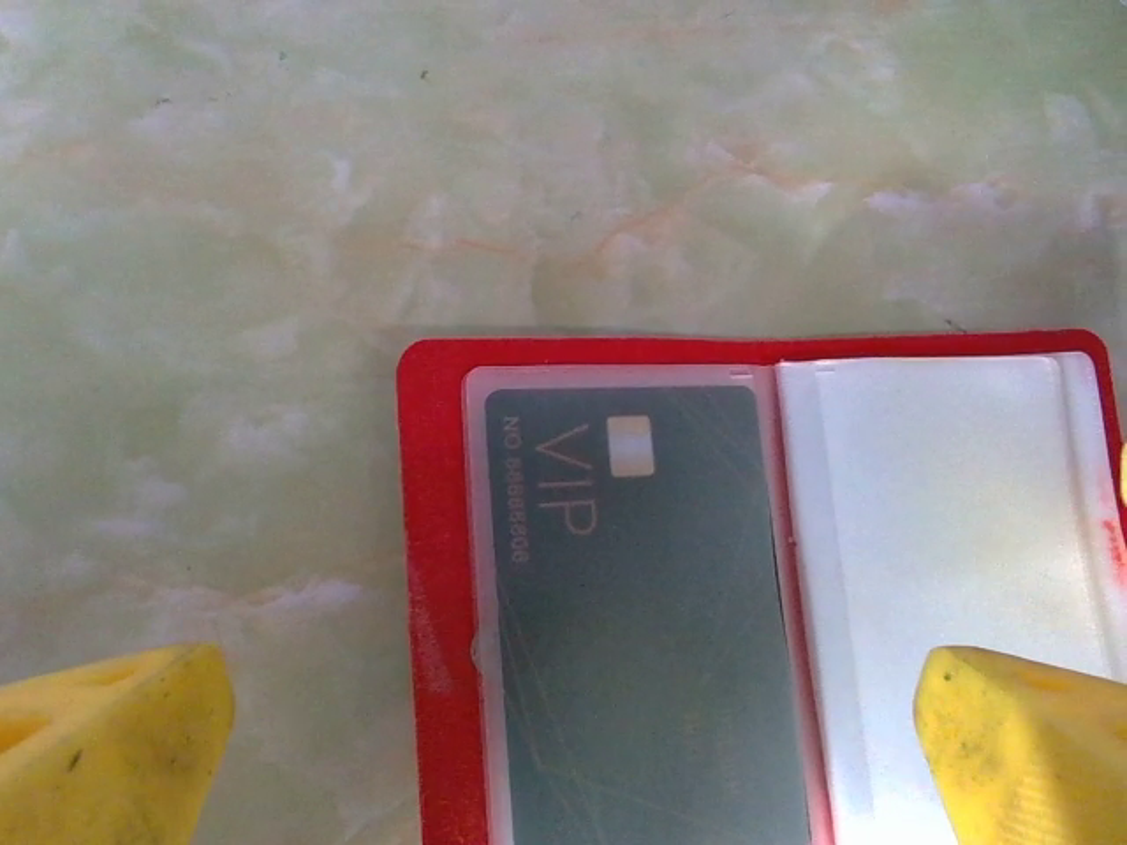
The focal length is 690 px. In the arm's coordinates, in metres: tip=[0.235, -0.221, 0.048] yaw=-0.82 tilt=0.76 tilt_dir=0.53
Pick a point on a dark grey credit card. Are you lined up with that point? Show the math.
Dark grey credit card: at (652, 722)
Spot straight below the gripper: (543, 626)
Error right in the image ≈ 0.019 m
Error up in the image ≈ -0.016 m
Image right, in the arm's axes = (cos(yaw), sin(yaw)) = (cos(-0.82), sin(-0.82)) = (0.682, -0.731)
Image up, in the arm's axes = (-sin(yaw), cos(yaw)) = (0.731, 0.682)
Move = error right × image right + error up × image up = 0.019 × (0.682, -0.731) + (-0.016) × (0.731, 0.682) = (0.001, -0.025) m
Goal = tip + move = (0.235, -0.221) + (0.001, -0.025) = (0.236, -0.246) m
Distance to move = √(0.001² + (-0.025)²) = 0.025 m
Lined up (within 0.02 m)? 0.025 ≥ 0.02, so no
